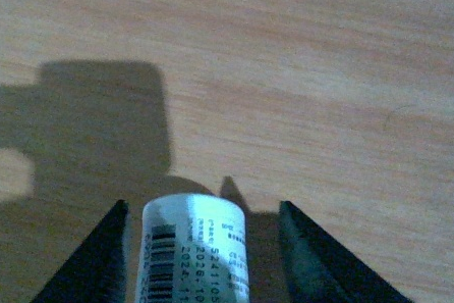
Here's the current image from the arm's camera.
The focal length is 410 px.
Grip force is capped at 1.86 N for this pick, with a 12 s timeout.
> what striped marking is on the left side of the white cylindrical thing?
a barcode
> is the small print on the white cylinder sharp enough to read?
No, the image is too soft and low-res to read the print reliably.
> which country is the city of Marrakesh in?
Morocco
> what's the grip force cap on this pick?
The grip force is capped at 1.86 N.
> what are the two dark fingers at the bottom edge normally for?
gripping objects
